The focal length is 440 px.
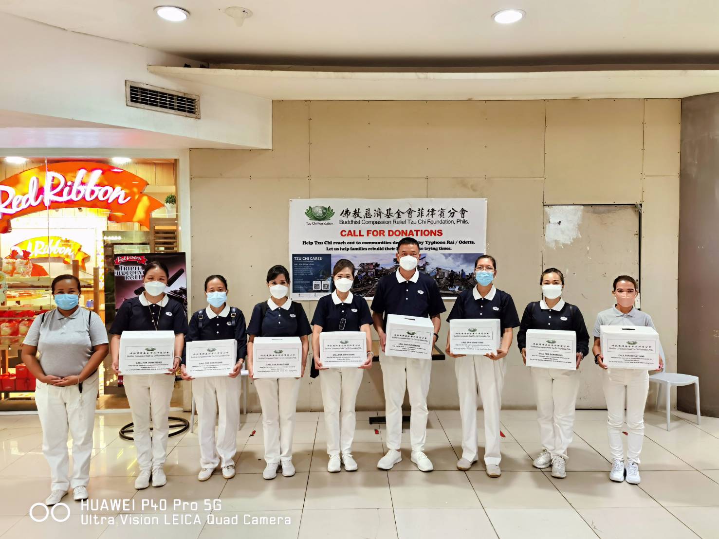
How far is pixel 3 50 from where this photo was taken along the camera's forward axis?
310cm

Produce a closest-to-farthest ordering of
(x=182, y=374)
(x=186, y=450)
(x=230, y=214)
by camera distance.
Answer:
(x=182, y=374) → (x=186, y=450) → (x=230, y=214)

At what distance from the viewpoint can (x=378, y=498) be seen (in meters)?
2.97

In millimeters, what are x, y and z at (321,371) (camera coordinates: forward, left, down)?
(3312, 290, 768)

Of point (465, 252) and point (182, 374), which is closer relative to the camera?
point (182, 374)

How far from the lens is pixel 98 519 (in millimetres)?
2785

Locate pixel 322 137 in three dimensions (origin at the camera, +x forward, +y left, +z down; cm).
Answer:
(459, 38, -138)

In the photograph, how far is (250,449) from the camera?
3754 millimetres

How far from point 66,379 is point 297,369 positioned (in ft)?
4.97

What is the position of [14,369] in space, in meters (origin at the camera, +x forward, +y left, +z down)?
(4.77, 3.73, 1.09)

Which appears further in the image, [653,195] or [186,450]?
[653,195]

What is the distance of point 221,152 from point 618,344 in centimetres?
399

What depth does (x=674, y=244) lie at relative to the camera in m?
4.63

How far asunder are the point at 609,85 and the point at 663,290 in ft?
7.19

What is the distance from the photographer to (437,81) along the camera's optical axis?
3.91m

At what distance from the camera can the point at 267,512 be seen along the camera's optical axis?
2822mm

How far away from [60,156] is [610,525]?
5780 millimetres

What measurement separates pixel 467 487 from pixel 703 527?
4.56ft

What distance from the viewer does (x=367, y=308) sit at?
3449 millimetres

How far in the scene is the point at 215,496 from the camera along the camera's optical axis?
3.00 m

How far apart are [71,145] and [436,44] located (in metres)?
3.70

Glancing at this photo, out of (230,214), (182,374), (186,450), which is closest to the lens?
(182,374)

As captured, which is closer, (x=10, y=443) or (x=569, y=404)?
(x=569, y=404)
